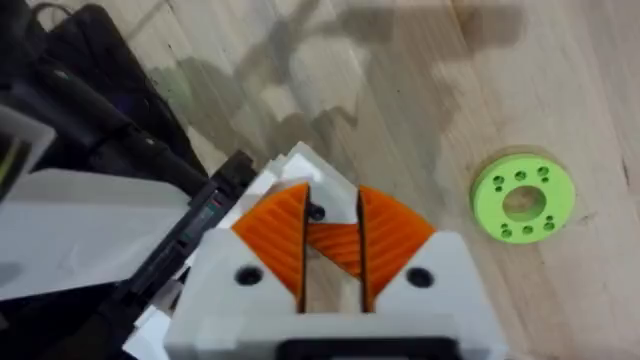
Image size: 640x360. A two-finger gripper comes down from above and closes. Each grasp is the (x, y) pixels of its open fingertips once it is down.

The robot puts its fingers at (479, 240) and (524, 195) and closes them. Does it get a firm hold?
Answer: Yes

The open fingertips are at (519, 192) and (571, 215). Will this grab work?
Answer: Yes

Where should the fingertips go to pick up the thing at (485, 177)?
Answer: [[521, 192], [568, 159]]

